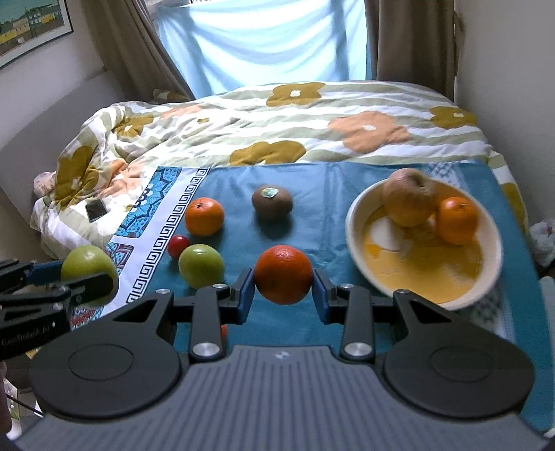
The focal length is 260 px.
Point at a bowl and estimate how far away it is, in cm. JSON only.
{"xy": [357, 250], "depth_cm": 27.2}
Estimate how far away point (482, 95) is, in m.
0.851
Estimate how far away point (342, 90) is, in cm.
109.4
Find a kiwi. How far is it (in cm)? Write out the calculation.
Position in the image: (272, 203)
Endpoints: (252, 204), (292, 204)
Size in pixels = 292 − 252 = 40 px
Real size ≈ 5.6 cm
Depth = focal length × real size ÷ size in pixels = 260 × 5.6 ÷ 40 = 36.4 cm
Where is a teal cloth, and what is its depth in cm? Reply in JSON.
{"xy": [325, 222], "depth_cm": 34.5}
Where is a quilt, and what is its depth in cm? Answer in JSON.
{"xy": [312, 121], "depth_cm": 93.2}
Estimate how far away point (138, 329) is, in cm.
6.0
